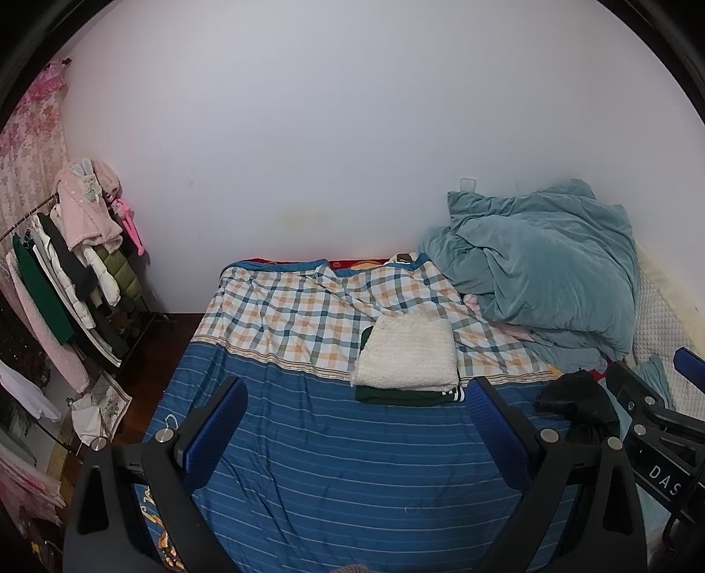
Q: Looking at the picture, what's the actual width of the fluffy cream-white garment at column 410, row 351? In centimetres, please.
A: 28
